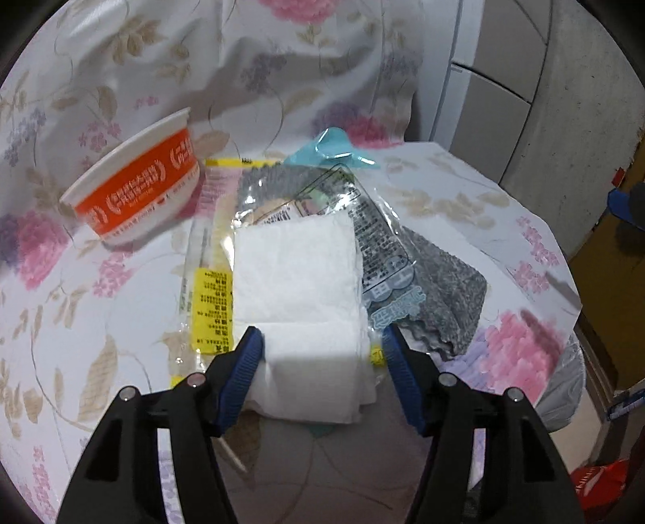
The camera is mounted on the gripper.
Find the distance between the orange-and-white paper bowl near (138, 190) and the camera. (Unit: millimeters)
135

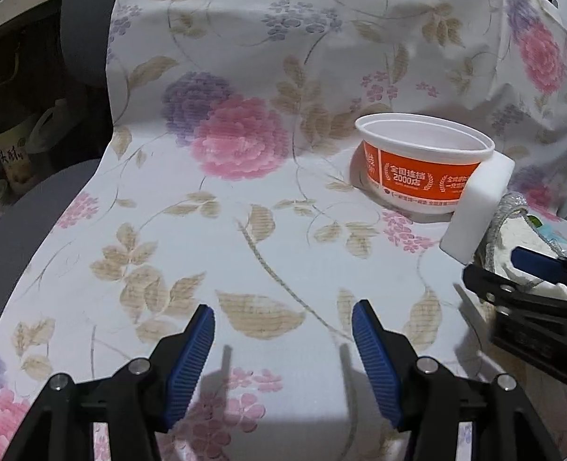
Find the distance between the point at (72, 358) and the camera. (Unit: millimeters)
132

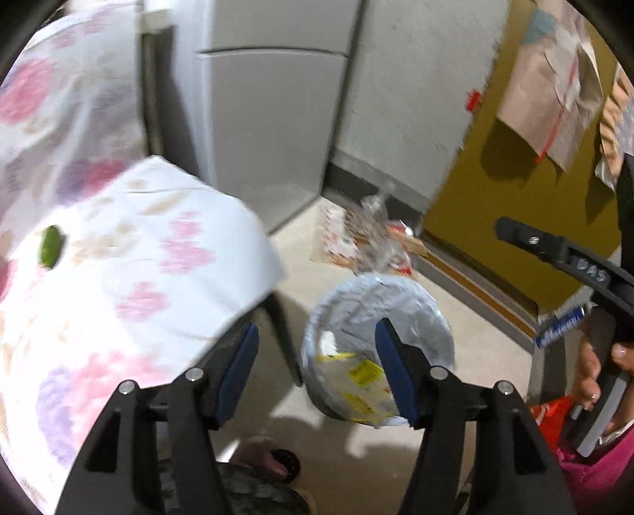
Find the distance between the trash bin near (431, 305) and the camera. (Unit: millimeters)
437

